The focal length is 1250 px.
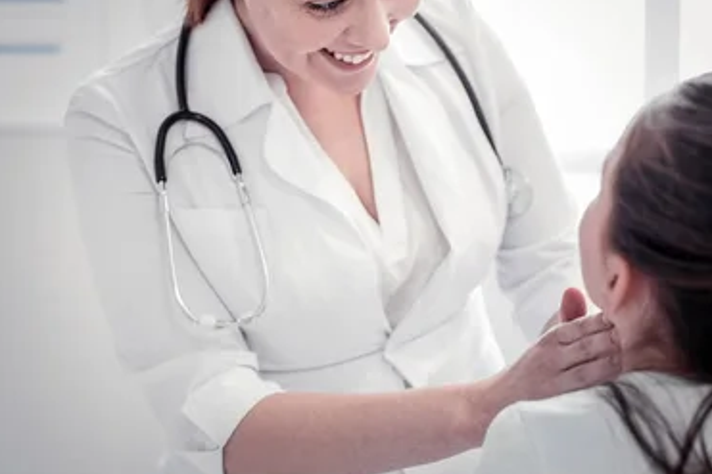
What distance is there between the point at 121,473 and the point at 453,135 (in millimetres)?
934

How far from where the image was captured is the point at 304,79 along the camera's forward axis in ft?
5.09

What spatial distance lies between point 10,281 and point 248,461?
94cm

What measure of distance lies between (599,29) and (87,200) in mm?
847

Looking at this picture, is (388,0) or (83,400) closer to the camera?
(388,0)

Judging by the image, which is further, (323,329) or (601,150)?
(601,150)

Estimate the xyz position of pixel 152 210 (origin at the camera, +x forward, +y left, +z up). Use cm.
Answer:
(143, 23, 3)

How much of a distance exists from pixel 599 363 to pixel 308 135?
0.50 m

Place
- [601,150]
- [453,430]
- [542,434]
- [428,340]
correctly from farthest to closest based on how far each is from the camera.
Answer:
[601,150] > [428,340] > [453,430] > [542,434]

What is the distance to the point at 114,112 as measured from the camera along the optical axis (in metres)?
1.44

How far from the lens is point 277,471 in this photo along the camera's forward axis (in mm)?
1347

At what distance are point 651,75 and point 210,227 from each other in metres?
0.77

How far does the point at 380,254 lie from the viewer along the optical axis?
1489 mm

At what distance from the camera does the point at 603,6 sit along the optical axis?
1871mm

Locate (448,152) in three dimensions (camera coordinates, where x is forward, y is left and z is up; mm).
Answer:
(1554, -115, 105)

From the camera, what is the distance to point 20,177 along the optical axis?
212cm

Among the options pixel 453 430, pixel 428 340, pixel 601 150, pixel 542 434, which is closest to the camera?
pixel 542 434

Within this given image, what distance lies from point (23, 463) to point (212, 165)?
97cm

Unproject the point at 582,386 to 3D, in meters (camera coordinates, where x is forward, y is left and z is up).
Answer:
(1.19, -0.22, -0.14)

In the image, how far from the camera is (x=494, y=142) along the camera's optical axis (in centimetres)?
158

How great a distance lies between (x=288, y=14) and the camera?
1.39m

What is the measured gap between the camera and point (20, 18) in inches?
81.8

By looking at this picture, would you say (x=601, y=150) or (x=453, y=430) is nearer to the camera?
(x=453, y=430)
